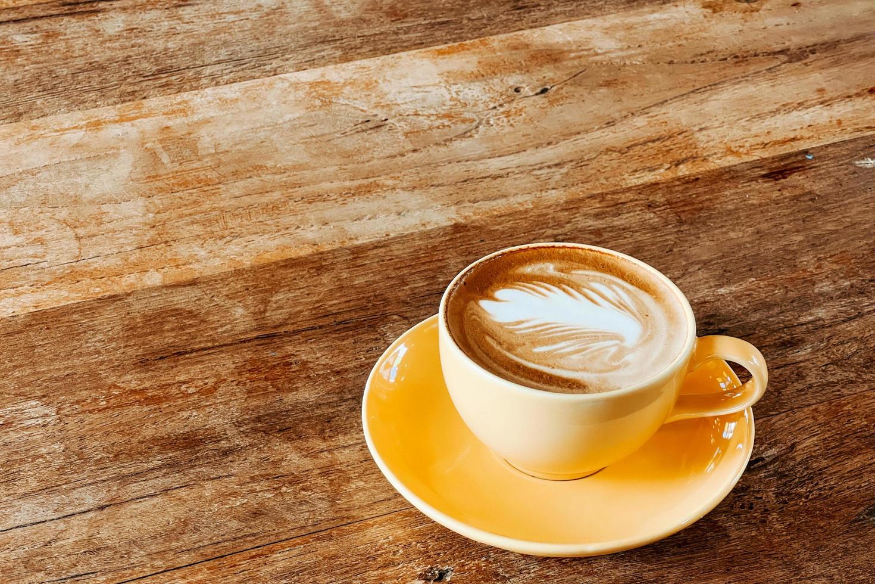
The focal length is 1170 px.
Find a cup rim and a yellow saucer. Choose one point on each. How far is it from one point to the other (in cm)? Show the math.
Cup rim: at (574, 395), depth ≈ 42.0 cm
Yellow saucer: at (533, 503), depth ≈ 44.4 cm
Offset in the image plane ≈ 4.4 cm
Depth offset = 44.4 - 42.0 = 2.4 cm
Distance = √(offset in the image plane² + depth offset²) = √(4.4² + 2.4²) = 5.0 cm
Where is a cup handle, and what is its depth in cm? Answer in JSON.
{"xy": [728, 395], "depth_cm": 45.6}
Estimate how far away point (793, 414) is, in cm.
50.1
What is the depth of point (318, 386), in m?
0.534
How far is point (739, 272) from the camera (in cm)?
59.5
